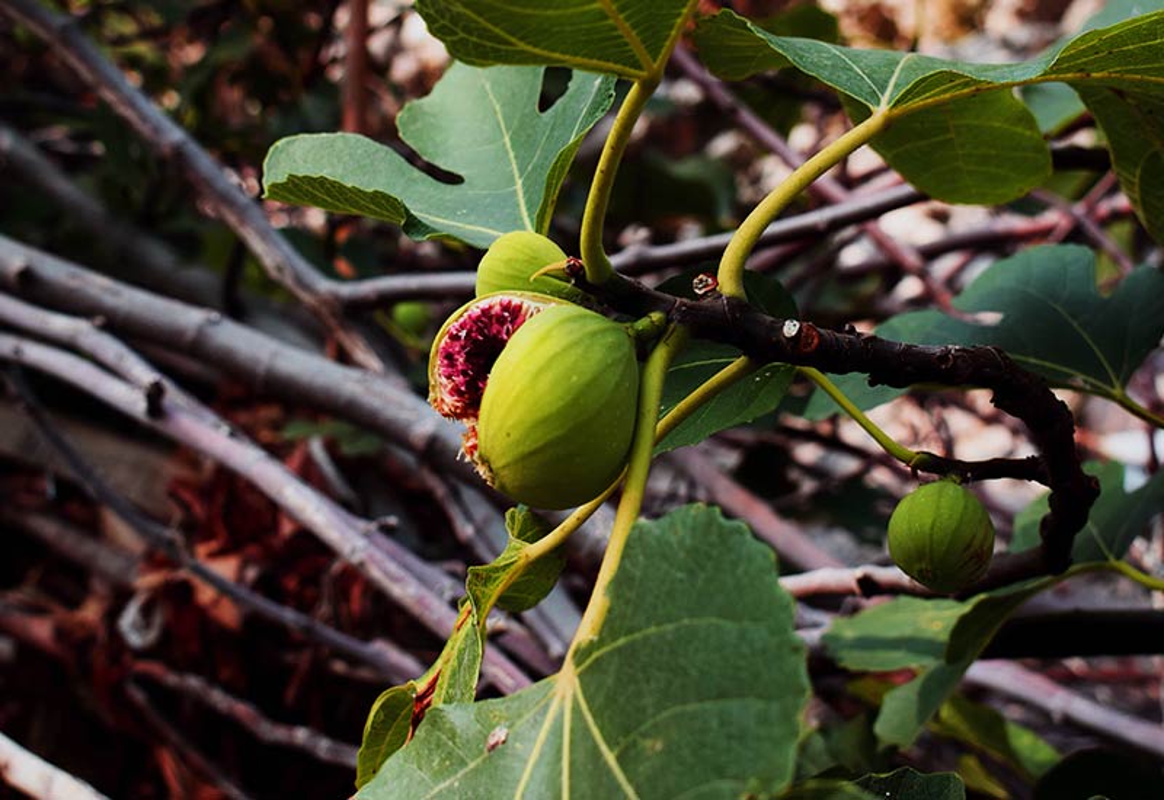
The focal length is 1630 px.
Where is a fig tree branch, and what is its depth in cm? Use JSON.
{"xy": [907, 371], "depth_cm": 37.1}
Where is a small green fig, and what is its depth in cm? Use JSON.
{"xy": [539, 394], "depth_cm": 33.0}
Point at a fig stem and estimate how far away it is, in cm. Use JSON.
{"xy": [633, 480], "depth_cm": 33.8}
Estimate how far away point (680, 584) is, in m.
0.318
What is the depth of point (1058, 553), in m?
0.440
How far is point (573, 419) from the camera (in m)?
0.330
